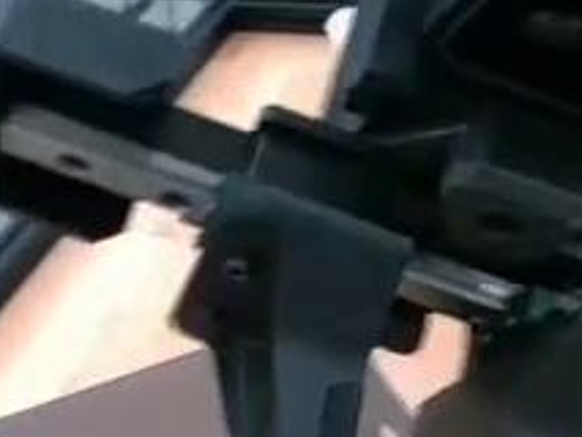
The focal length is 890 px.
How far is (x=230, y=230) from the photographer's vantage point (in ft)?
0.469

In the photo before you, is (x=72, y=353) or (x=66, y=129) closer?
(x=66, y=129)

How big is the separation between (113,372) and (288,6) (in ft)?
1.072

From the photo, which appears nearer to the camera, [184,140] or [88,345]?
[184,140]

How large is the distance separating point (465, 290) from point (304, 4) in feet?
1.606

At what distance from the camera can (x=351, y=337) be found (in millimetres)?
143

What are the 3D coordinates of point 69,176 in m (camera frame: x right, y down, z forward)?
(-0.044, -0.009, 0.173)

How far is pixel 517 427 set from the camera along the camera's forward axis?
150mm

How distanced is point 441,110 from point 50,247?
0.351 meters

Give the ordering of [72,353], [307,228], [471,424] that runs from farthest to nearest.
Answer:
[72,353], [471,424], [307,228]

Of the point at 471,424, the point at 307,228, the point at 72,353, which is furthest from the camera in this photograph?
the point at 72,353

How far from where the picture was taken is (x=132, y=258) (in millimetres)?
458

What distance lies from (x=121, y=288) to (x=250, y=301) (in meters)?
0.292

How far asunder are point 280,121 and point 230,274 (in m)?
0.027

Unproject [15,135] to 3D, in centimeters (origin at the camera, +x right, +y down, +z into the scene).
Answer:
(-4.9, -1.5, 15.5)

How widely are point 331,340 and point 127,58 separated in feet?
0.178

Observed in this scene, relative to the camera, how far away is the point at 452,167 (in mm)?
150

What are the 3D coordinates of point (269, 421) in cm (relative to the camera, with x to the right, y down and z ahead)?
(-0.4, 3.4, 14.9)

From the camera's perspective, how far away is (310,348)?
14.2 cm

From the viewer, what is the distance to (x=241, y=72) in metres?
0.598

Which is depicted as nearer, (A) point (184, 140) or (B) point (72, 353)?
(A) point (184, 140)

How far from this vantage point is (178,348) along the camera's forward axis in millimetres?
402

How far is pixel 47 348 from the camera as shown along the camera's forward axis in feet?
1.345
